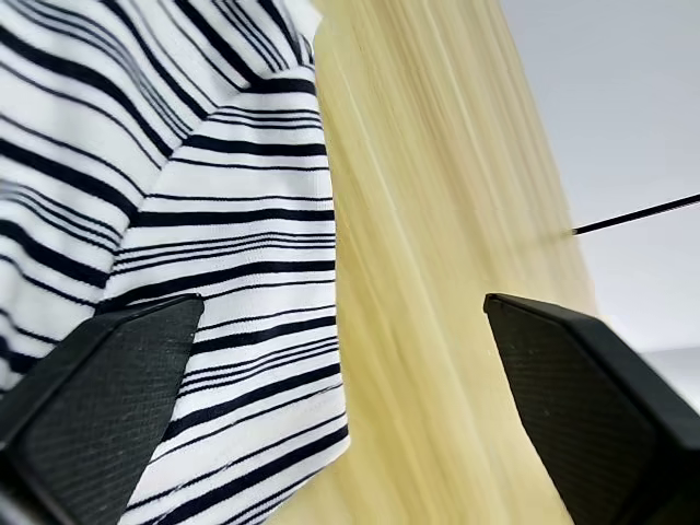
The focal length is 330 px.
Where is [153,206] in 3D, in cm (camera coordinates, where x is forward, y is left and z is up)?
(10.4, 6.1, 2.4)

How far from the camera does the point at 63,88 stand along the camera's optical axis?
0.288ft

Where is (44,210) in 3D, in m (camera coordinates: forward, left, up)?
(0.083, 0.077, 0.018)

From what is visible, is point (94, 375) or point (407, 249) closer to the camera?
point (94, 375)

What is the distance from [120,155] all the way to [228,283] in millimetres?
49

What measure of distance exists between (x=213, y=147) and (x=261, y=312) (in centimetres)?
6.3

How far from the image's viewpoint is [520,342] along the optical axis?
0.267 feet

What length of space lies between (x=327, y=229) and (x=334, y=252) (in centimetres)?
1.1

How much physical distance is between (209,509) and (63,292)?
0.07 m

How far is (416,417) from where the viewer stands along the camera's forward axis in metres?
0.18

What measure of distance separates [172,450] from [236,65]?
140 mm

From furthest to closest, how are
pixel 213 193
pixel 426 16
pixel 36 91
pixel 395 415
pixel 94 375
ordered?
pixel 426 16 > pixel 395 415 > pixel 213 193 > pixel 36 91 > pixel 94 375

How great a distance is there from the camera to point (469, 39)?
38.6 centimetres

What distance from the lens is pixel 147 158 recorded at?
0.341ft

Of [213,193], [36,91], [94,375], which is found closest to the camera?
[94,375]

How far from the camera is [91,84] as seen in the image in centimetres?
9.2

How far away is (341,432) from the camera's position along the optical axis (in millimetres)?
142

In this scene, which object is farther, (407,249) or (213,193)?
(407,249)

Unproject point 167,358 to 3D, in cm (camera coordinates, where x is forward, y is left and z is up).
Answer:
(8.2, 4.5, -1.9)

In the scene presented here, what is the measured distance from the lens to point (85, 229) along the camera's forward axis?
0.09 meters

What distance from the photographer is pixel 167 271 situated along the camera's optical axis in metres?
0.11

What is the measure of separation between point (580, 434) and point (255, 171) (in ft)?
0.42

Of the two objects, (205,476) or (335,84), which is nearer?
(205,476)
